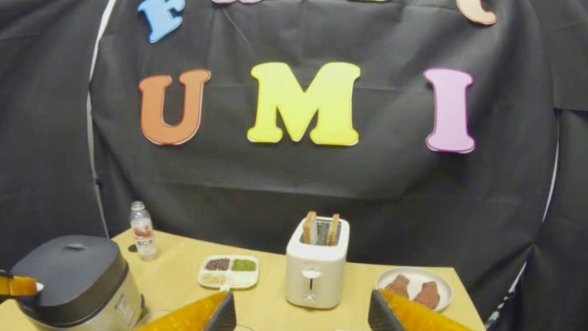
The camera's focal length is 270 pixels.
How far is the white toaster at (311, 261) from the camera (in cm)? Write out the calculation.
Physical size ≈ 11.5 cm
Opposite edges: (287, 258), (343, 265)
Size in pixels = √((343 − 287)² + (265 − 258)²) = 56 px
Depth = focal length × physical size ÷ size in pixels = 270 × 11.5 ÷ 56 = 55.4 cm
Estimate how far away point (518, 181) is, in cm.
67.9
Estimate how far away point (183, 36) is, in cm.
76.7
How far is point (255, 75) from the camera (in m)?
0.803
